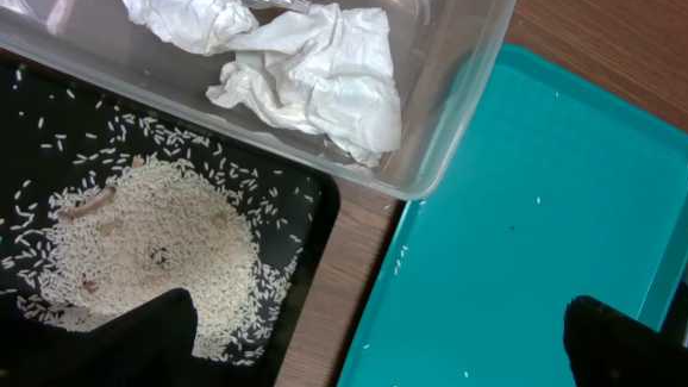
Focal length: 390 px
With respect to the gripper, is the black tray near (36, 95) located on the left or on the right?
left

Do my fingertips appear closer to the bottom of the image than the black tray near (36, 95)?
yes

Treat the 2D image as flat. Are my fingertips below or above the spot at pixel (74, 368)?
above

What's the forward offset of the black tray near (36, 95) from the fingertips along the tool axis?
189 mm

